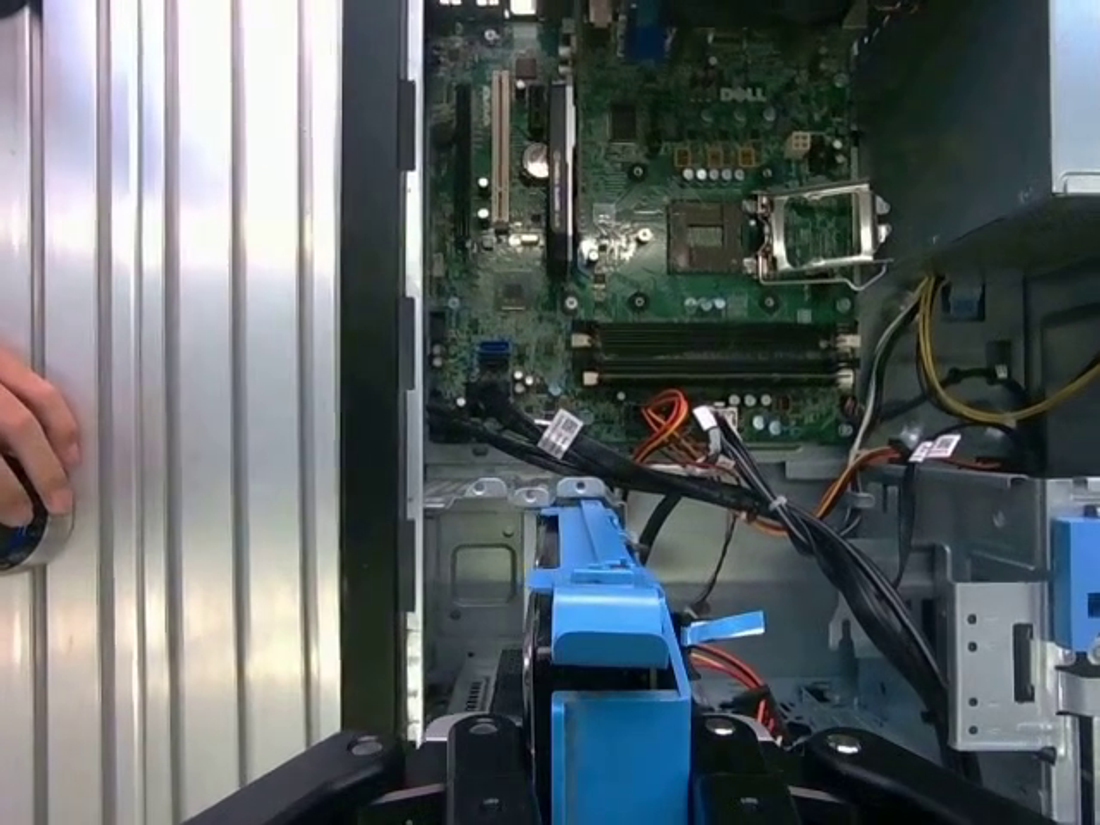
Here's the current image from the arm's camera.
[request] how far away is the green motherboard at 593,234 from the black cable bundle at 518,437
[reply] I get 13.5 cm.
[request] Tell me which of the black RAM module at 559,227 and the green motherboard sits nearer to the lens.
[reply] Pretty sure it's the black RAM module.
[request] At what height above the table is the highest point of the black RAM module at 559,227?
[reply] It reaches 8.5 cm.
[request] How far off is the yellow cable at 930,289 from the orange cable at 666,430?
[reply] Roughly 18.4 cm.
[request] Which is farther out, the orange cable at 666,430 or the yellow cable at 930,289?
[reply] The yellow cable, it's more distant.
